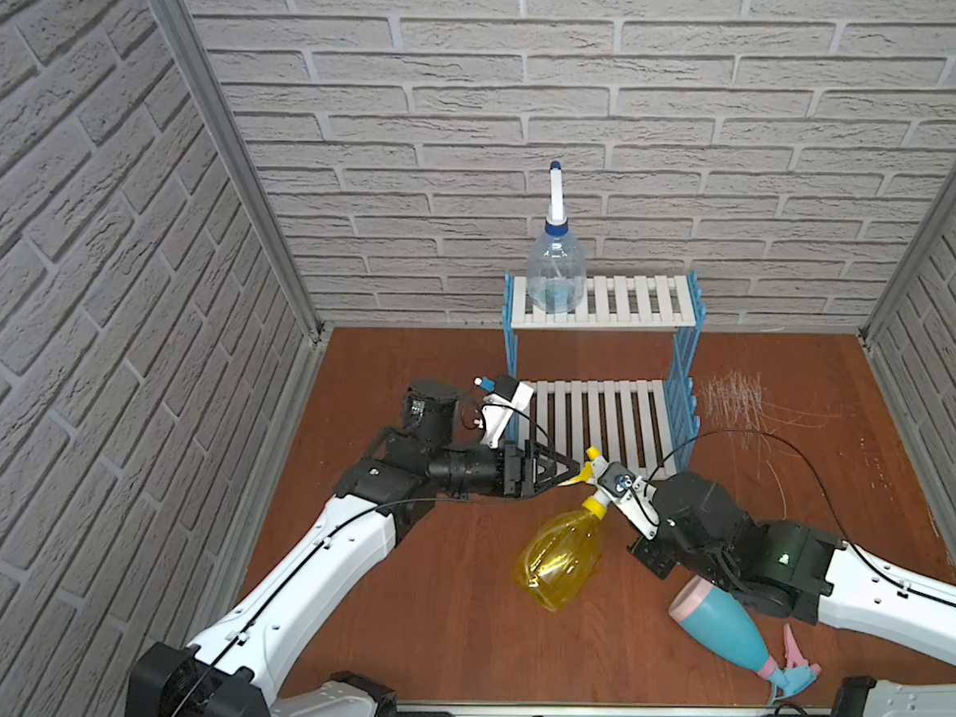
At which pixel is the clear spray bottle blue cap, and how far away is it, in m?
(556, 270), 0.888 m
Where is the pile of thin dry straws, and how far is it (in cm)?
(749, 418), 109.4 cm
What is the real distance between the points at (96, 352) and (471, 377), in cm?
43.5
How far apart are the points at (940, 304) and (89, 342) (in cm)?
128.5
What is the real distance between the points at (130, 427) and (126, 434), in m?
0.01
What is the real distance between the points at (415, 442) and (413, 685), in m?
0.41
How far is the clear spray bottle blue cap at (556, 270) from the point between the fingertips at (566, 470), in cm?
31.8
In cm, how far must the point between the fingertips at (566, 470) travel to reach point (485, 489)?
11.3
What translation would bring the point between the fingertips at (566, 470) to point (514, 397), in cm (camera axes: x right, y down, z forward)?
-6.4, -9.1, -2.9
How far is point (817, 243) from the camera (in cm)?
111.5
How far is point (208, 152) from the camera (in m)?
0.91
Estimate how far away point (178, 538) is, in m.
0.85
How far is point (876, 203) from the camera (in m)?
1.04
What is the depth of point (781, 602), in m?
0.52
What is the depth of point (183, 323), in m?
0.84
